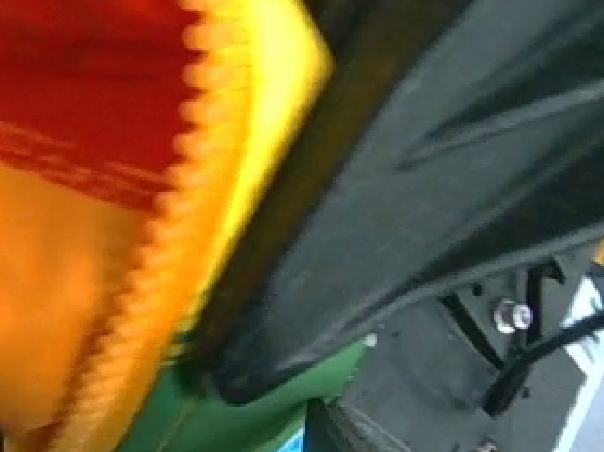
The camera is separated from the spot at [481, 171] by five inches.
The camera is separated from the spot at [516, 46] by four inches.
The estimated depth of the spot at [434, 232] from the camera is five inches.
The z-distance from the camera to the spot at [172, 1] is three inches.
